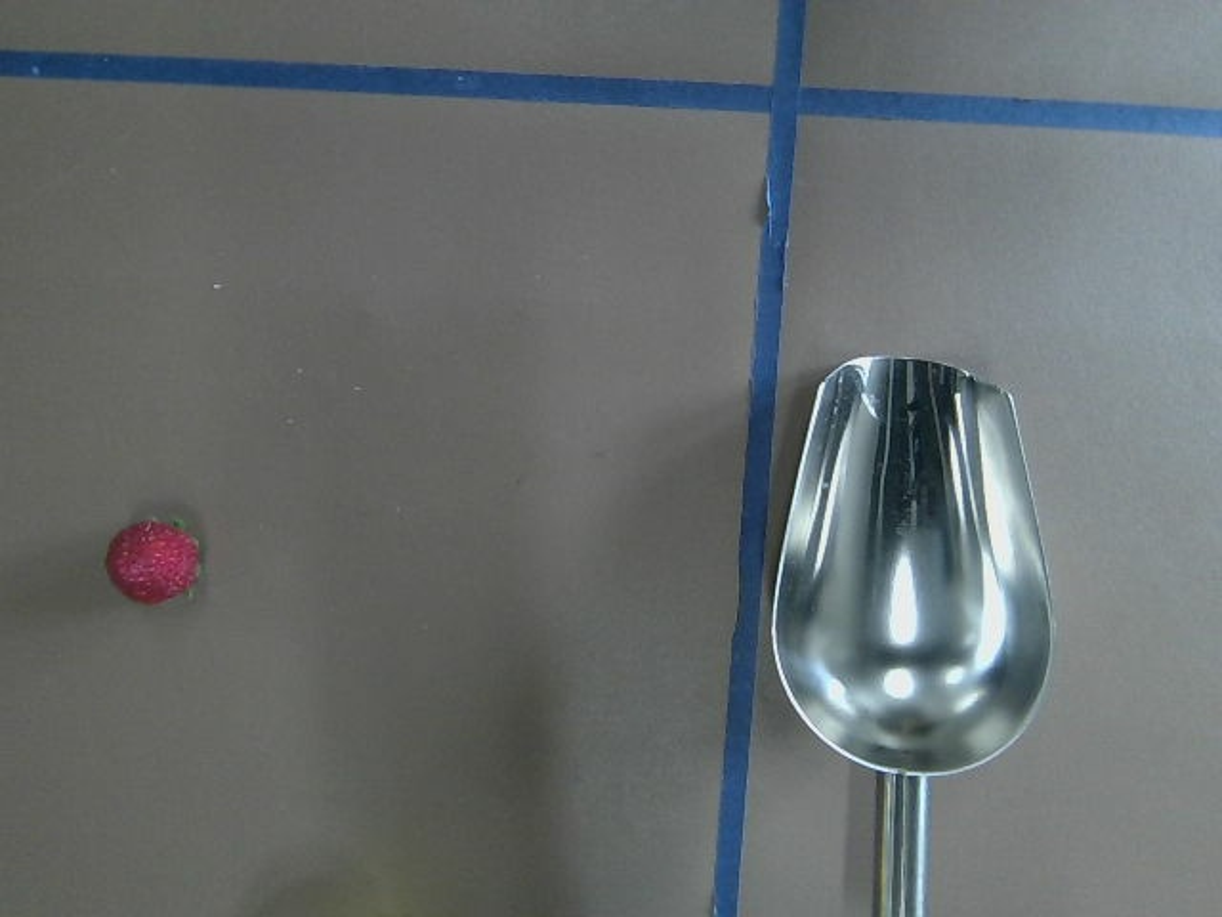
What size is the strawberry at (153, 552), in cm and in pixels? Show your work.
Actual size: about 3.2 cm
Endpoints: (153, 520), (153, 604)
Size in the image = 604 - 520 = 84 px
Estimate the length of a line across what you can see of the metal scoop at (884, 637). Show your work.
Actual size: about 9.7 cm
Endpoints: (772, 637), (1051, 637)
Size in the image = 1051 - 772 = 279 px
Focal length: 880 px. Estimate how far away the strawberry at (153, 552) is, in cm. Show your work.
Depth = focal length * actual size / size in the image = 880 * 3.2 / 84 = 33.5 cm
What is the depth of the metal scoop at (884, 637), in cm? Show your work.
Depth = focal length * actual size / size in the image = 880 * 9.7 / 279 = 30.6 cm
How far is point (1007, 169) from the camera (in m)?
0.329
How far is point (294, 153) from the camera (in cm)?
33.6
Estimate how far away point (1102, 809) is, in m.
0.348
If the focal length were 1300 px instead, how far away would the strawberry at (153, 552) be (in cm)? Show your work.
Depth = focal length * actual size / size in the image = 1300 * 3.2 / 84 = 49.5 cm
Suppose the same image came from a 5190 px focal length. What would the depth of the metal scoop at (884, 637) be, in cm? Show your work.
Depth = focal length * actual size / size in the image = 5190 * 9.7 / 279 = 180.4 cm
